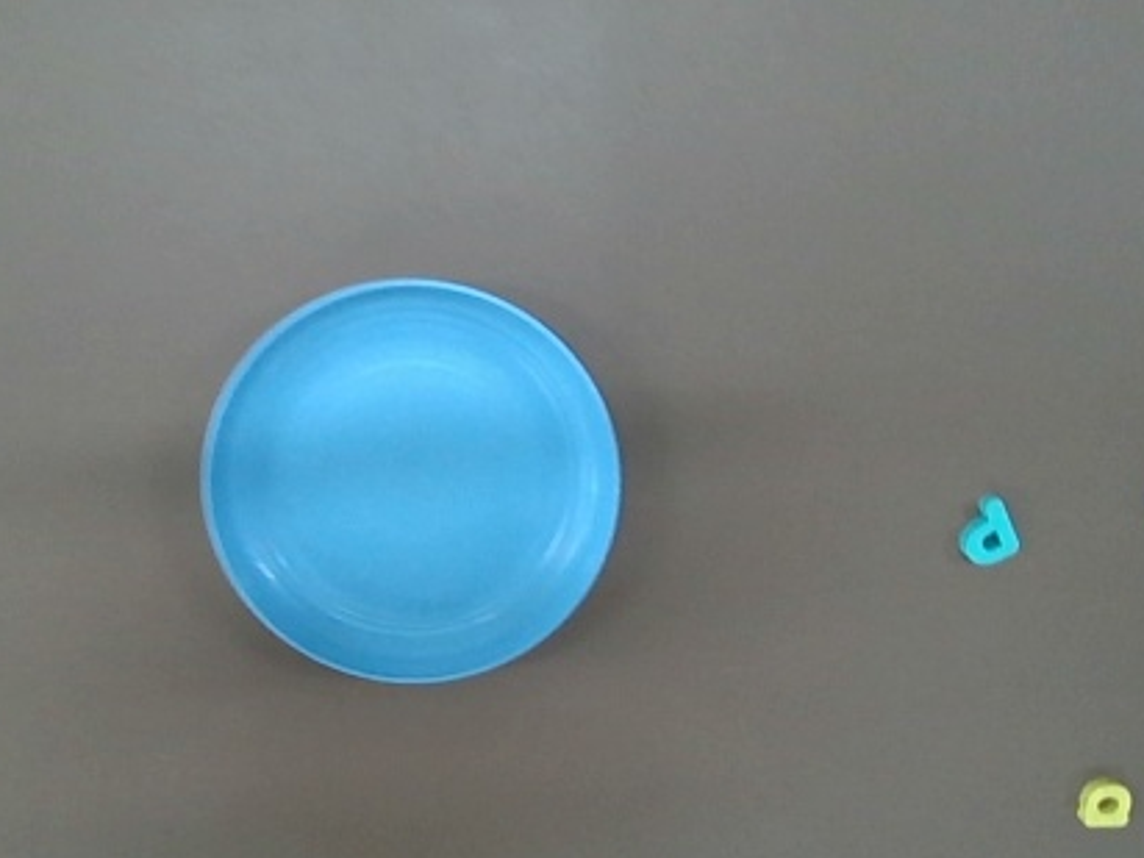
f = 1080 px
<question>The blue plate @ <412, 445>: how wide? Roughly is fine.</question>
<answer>about 20 centimeters</answer>
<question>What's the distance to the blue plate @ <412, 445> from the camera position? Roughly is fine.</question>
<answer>about 52 centimeters</answer>
